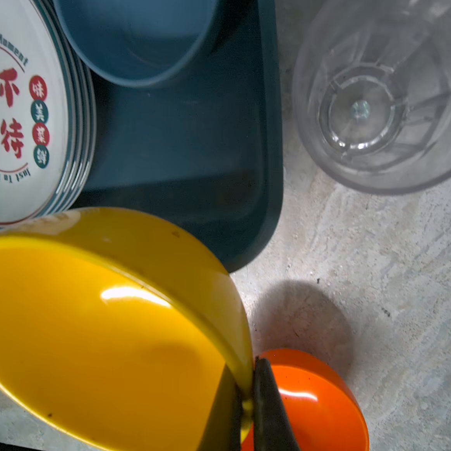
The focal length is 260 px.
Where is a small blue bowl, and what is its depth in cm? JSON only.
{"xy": [139, 38], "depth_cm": 20.0}
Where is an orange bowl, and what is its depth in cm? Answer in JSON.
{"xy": [324, 414], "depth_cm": 21.4}
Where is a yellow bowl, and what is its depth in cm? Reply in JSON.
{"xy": [95, 312], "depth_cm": 13.3}
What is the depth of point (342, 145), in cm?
19.5
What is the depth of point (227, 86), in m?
0.199
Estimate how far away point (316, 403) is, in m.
0.219
